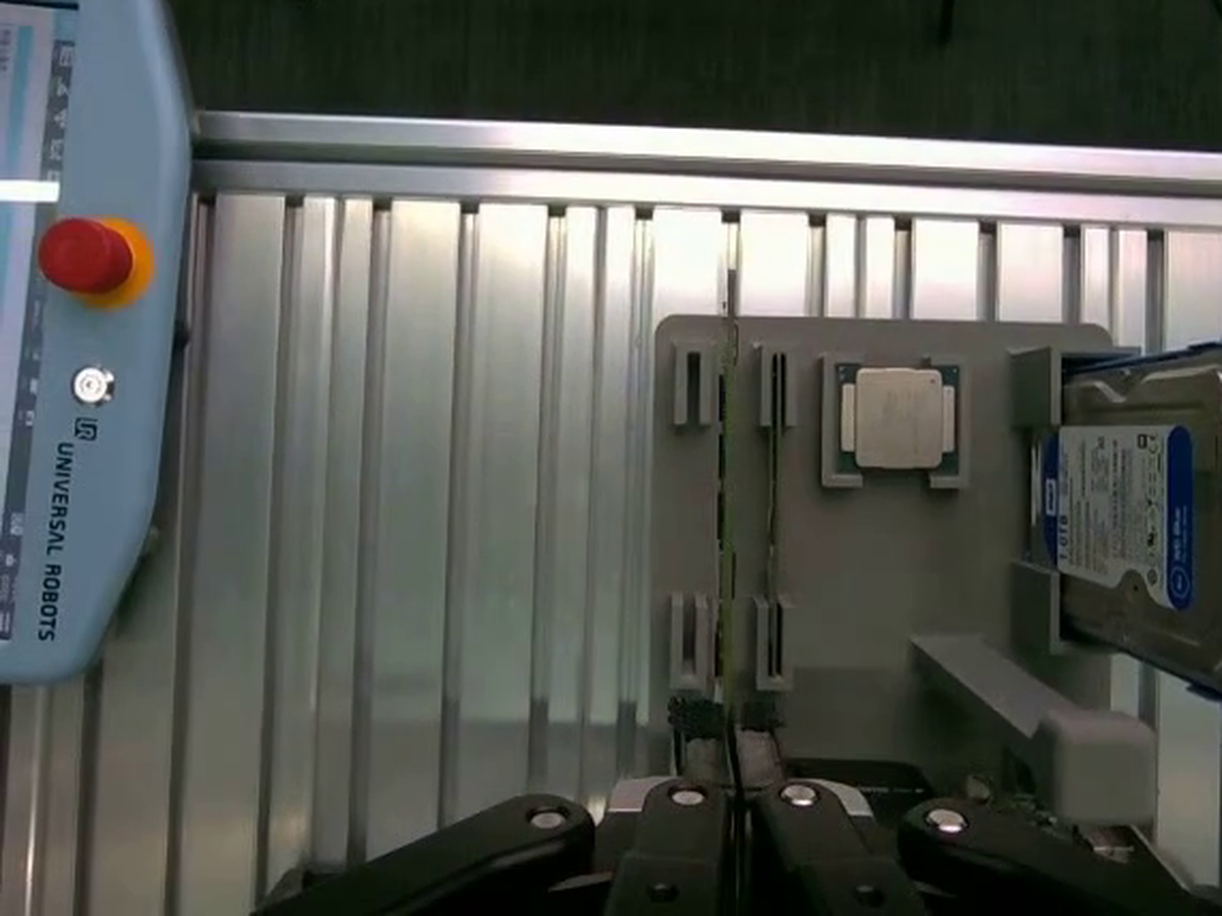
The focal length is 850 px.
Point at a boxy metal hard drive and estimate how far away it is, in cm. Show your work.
Position in the image: (1186, 521)
Endpoints: (1184, 677), (1190, 354)
Size in pixels = √((1190 − 1184)² + (677 − 354)²) = 323 px
Real size ≈ 10.2 cm
Depth = focal length × real size / size in pixels = 850 × 10.2 / 323 = 26.8 cm
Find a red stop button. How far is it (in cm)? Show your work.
Position in the image: (82, 253)
Endpoints: (86, 219), (86, 292)
Size in pixels = 292 − 219 = 73 px
Real size ≈ 2.8 cm
Depth = focal length × real size / size in pixels = 850 × 2.8 / 73 = 32.6 cm
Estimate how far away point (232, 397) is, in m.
0.37
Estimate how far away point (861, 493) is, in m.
0.38
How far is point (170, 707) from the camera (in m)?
0.37
